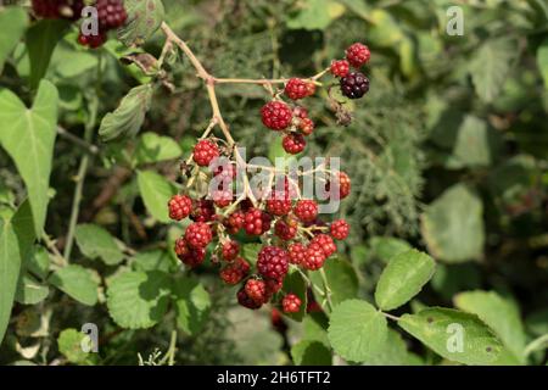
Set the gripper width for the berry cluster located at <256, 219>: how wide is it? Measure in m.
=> 0.063
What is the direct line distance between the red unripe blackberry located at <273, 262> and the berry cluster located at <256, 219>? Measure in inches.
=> 0.7
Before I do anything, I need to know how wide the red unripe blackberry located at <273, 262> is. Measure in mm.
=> 12
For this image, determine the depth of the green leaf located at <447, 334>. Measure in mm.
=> 502
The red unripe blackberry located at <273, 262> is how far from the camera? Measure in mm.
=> 456
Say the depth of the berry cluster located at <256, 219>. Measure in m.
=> 0.460
